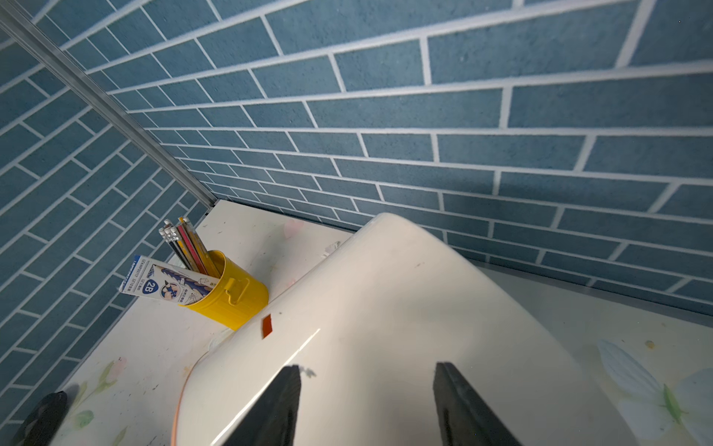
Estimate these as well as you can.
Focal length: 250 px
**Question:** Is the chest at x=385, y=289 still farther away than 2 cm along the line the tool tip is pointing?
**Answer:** Yes

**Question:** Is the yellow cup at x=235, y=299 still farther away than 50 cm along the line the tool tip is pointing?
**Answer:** No

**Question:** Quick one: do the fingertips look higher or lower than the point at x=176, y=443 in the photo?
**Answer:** In the photo, the fingertips appear higher than the point at x=176, y=443.

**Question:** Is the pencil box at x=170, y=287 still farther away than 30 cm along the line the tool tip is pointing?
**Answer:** No

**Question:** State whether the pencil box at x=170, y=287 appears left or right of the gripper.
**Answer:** Confirmed: left.

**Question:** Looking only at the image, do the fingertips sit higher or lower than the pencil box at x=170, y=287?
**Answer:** The fingertips are lower in the image.

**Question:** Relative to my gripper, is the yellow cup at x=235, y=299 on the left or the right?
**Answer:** I'd say left.

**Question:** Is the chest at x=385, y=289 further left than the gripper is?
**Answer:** No

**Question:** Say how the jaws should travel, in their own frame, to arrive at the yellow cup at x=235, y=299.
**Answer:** Move 20.4 cm left, 18.3 cm down and 25.1 cm forward.

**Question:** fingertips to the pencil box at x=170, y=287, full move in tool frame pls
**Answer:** In the gripper's own frame, the offset from the fingertips to the pencil box at x=170, y=287 is 27.6 cm left, 14.1 cm down and 22.3 cm forward.

